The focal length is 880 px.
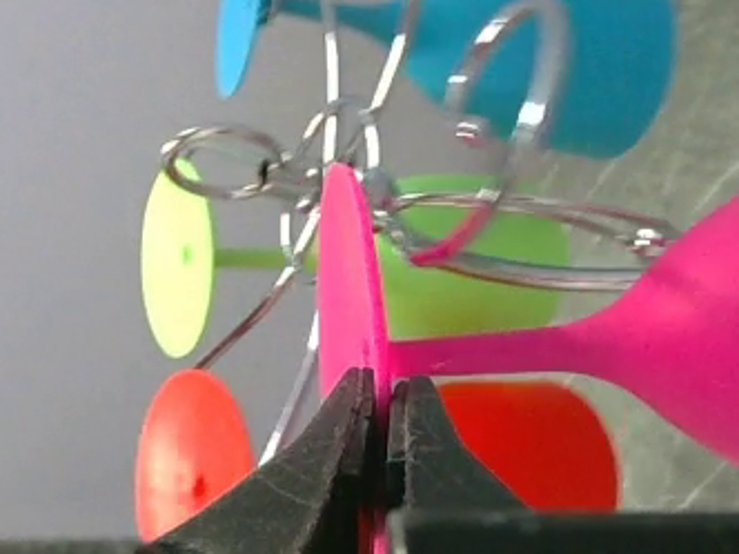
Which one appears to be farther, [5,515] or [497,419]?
[5,515]

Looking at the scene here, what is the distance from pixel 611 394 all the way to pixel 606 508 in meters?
0.27

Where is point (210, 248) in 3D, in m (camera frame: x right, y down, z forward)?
(-0.056, -0.010, 0.316)

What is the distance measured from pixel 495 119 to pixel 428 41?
0.04m

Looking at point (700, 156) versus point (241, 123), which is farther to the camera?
point (241, 123)

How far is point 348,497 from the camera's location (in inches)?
3.69

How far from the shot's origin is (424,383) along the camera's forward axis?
14.0 centimetres

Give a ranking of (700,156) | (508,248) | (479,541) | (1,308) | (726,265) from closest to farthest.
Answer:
(479,541) < (726,265) < (508,248) < (700,156) < (1,308)

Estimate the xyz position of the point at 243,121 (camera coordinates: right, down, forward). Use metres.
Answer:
(-0.098, -0.122, 0.698)

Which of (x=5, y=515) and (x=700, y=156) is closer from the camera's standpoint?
(x=700, y=156)

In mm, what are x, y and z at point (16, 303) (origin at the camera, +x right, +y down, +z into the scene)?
(-270, 21, 689)

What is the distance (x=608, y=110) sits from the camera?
1.128 feet

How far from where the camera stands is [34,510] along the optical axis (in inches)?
30.07

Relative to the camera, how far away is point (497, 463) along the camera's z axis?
0.31m

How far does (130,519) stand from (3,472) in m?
0.12

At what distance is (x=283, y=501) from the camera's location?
0.09 m

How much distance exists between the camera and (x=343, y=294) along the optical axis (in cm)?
17.9

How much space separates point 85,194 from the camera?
676 millimetres

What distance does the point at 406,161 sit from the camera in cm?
76.0

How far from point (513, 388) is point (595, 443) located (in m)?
0.04

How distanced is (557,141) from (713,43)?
27.0cm

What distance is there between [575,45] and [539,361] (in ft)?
0.65

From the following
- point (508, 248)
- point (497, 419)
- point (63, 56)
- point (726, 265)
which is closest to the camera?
point (726, 265)
